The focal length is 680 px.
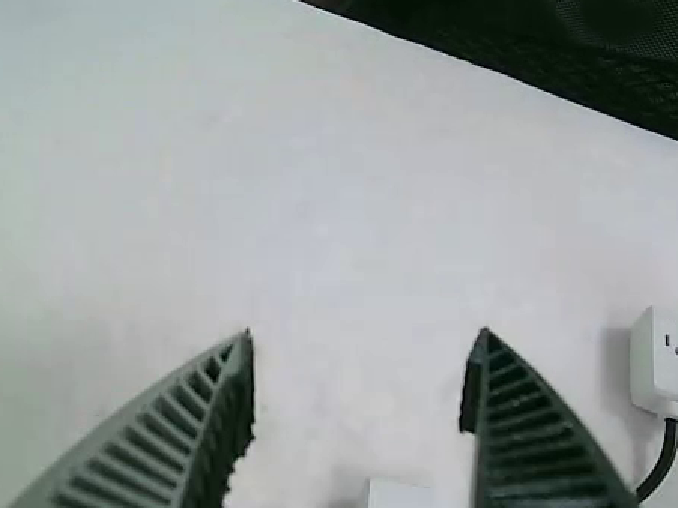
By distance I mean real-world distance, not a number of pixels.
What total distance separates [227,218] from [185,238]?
2.7 centimetres

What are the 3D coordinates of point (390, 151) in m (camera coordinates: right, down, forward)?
(0.031, -0.063, 0.419)

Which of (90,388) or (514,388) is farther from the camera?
(90,388)

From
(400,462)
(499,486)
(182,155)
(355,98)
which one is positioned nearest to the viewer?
(499,486)

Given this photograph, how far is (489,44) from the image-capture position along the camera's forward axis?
0.647m

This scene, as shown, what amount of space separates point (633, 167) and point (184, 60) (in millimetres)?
300

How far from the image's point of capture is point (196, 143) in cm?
39.9

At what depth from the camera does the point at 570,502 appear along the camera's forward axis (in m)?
0.086

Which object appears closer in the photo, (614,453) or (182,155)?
(614,453)

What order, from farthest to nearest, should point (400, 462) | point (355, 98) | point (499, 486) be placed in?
point (355, 98)
point (400, 462)
point (499, 486)

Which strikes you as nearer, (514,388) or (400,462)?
(514,388)

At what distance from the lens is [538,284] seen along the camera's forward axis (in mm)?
363

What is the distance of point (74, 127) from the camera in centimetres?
39.5

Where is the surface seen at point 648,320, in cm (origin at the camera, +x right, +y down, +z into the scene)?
(14.8, 3.2, 33.9)

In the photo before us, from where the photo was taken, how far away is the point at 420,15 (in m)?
0.716

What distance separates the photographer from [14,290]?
31.3cm

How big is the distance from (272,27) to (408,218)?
20.5cm

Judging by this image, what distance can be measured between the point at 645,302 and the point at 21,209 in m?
0.328

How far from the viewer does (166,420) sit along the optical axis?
102 mm

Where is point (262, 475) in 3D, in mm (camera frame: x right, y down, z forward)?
(-31, 88, 274)

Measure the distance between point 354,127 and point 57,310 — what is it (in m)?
0.213

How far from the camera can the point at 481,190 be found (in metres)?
0.406

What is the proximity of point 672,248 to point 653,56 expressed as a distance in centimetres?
24.6
